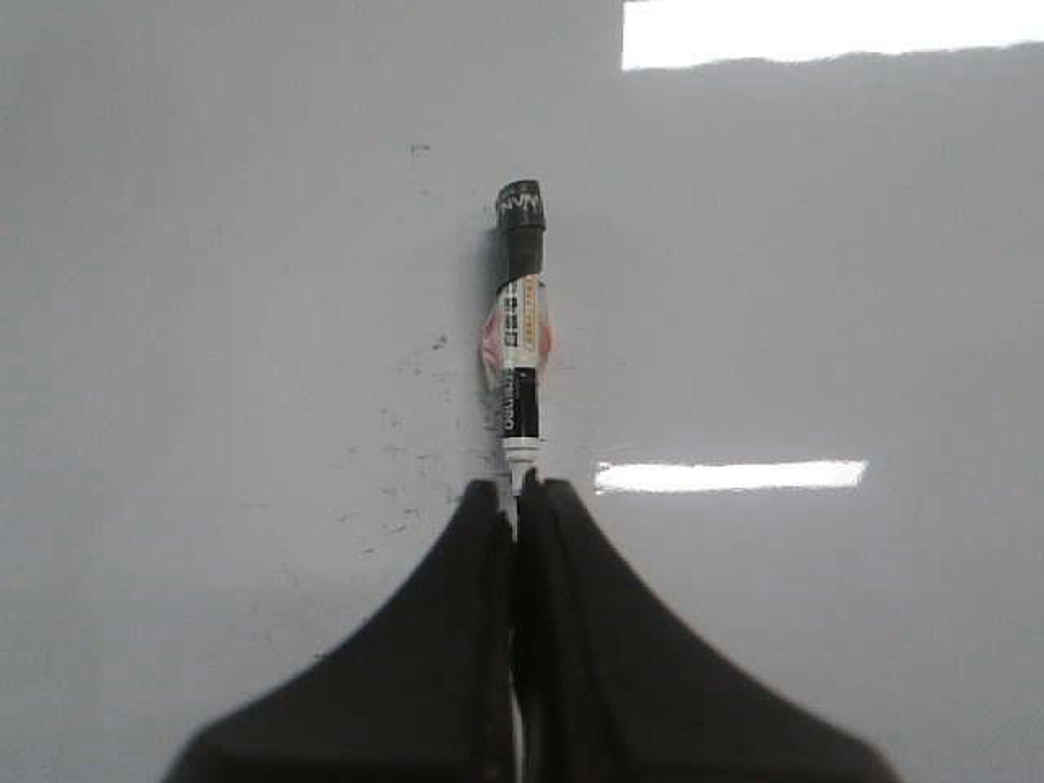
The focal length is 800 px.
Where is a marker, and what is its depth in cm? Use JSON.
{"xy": [519, 204], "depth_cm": 33.1}
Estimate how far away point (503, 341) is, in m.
0.324
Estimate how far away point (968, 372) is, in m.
0.342
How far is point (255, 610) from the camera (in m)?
0.326
